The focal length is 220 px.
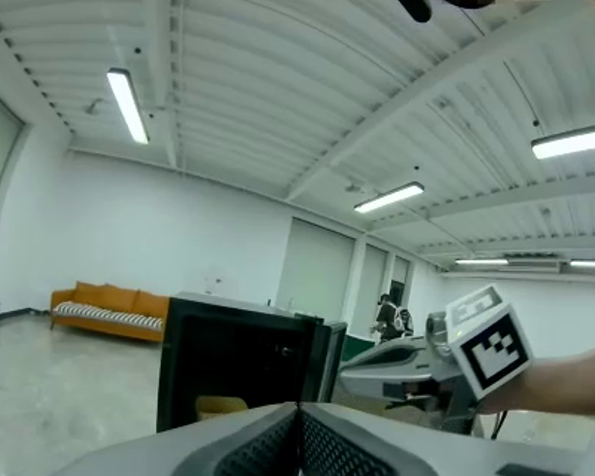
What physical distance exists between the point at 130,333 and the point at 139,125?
2.620m

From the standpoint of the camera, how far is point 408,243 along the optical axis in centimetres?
539.7

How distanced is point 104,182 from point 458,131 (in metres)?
5.004

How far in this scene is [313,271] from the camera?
180.49 inches

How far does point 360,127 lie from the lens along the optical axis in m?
2.336

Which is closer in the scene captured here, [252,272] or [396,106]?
[396,106]

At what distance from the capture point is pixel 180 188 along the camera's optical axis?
3.730m

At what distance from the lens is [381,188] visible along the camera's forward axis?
11.772 feet

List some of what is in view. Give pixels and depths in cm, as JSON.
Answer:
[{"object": "orange sofa", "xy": [110, 311], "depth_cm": 258.5}]

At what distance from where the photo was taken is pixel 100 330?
89.33 inches

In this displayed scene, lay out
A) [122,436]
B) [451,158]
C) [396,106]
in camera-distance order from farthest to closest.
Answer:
[451,158] → [396,106] → [122,436]

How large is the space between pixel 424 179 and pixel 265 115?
7.484ft

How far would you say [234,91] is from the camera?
7.360 feet

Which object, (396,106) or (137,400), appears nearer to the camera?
(137,400)

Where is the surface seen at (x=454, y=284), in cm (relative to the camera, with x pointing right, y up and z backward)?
(442.7, -112.2, -550.1)

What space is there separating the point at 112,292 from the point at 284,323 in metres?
3.621

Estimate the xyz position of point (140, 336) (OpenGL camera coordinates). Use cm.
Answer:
(-218.1, -125.5, -249.3)

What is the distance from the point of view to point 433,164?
107.18 inches
